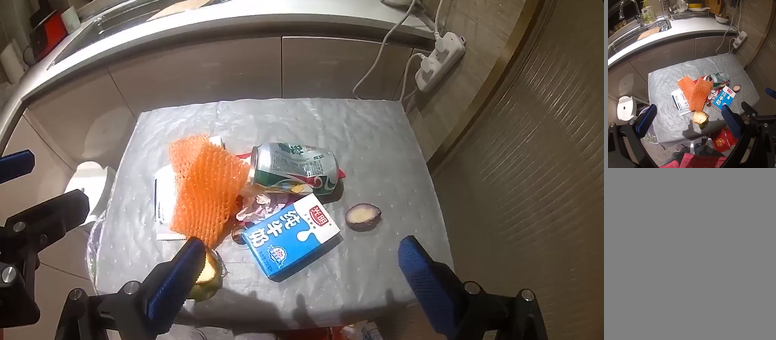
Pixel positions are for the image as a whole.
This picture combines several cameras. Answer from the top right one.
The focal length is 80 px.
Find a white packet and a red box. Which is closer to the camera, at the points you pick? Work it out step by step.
White packet: at (679, 102), depth ≈ 32.5 cm
Red box: at (722, 140), depth ≈ 62.1 cm
Depths: 32.5 < 62.1
Answer: white packet
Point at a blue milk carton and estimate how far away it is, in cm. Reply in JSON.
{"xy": [724, 98], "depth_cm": 30.9}
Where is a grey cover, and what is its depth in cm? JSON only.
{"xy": [664, 84], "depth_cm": 40.1}
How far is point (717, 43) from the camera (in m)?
0.501
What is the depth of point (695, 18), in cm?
52.2
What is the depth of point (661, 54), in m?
0.460
